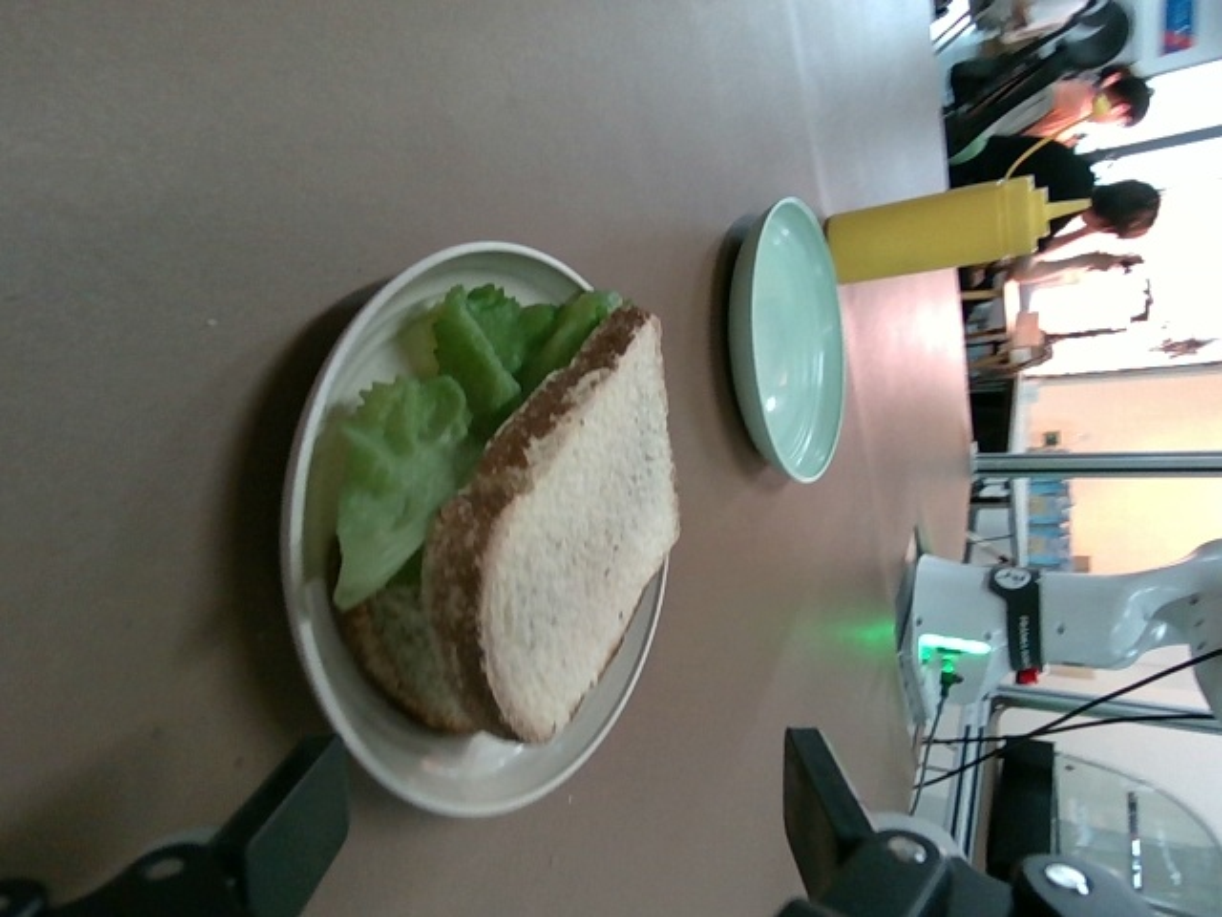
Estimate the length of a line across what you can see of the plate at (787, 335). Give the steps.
Real size: about 19.4 cm
Opposite edges: (773, 206), (798, 480)
Size in pixels = sqrt((798 - 773)^2 + (480 - 206)^2) = 275 px
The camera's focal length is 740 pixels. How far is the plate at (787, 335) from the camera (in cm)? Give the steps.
Depth = focal length * real size / size in pixels = 740 * 19.4 / 275 = 52.2 cm
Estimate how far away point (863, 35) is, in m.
0.85
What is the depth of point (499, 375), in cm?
24.1
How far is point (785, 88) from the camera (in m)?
0.60
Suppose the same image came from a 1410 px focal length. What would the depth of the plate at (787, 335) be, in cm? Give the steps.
Depth = focal length * real size / size in pixels = 1410 * 19.4 / 275 = 99.5 cm
